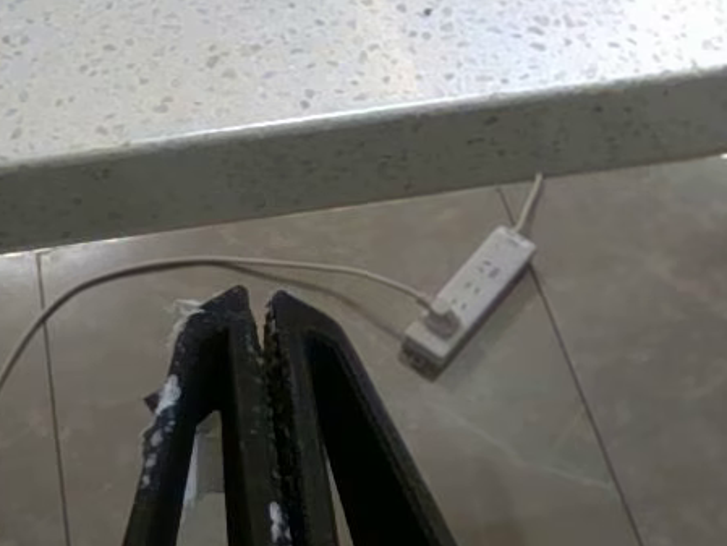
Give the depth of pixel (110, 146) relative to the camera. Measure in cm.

30.4 cm

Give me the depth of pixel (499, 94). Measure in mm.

336 mm

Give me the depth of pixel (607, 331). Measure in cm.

135.4 cm

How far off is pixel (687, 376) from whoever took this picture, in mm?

1326 mm

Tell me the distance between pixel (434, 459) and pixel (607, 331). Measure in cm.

28.6 cm

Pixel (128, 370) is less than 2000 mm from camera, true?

yep

